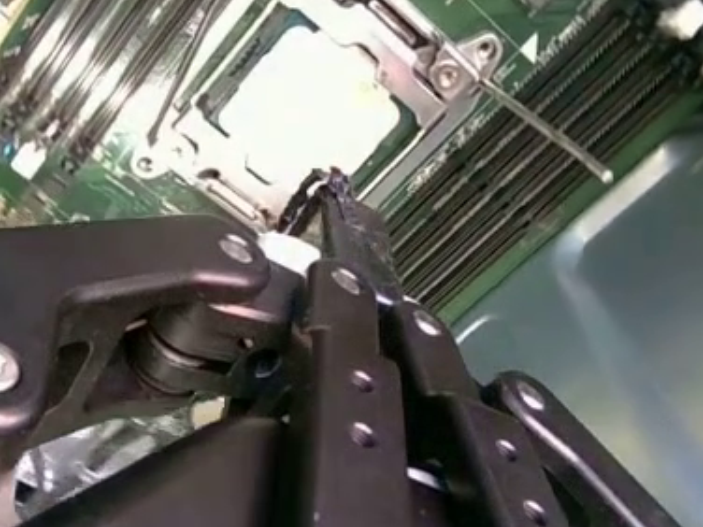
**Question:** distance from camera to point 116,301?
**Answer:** 0.094 m.

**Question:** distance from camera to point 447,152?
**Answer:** 0.238 m.

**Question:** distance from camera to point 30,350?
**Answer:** 0.075 m.

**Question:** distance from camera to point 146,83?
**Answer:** 0.219 m.

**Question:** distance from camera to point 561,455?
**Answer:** 0.114 m.

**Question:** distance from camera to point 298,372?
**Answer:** 0.099 m.

